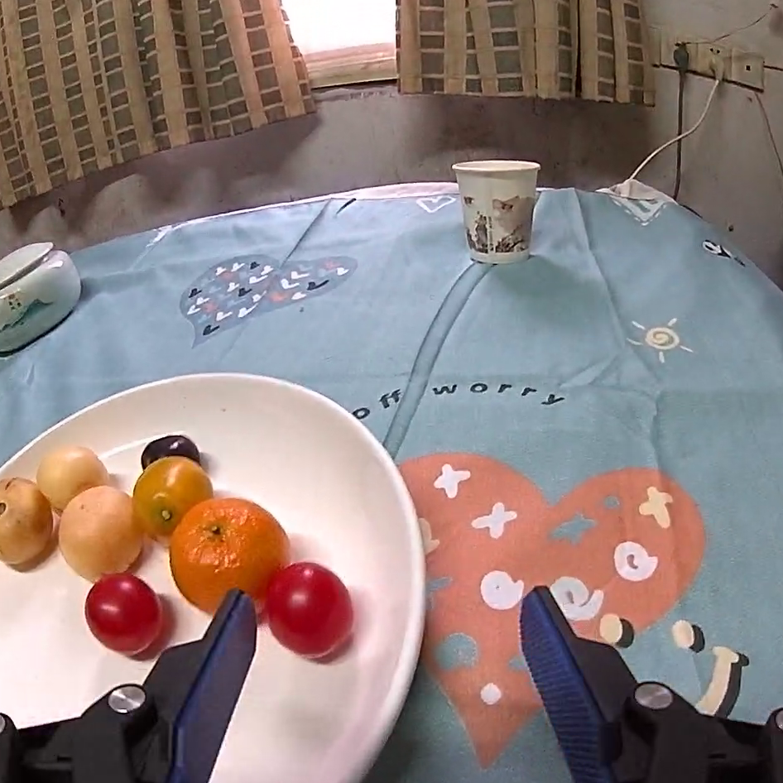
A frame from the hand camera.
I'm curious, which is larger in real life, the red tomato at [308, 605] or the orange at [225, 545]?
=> The orange.
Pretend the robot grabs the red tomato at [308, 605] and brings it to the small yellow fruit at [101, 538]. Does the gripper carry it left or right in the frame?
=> Left.
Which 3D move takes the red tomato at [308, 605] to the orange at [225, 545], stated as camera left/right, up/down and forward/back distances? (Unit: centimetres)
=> Left: 3.1cm, up: 1.7cm, forward: 1.0cm.
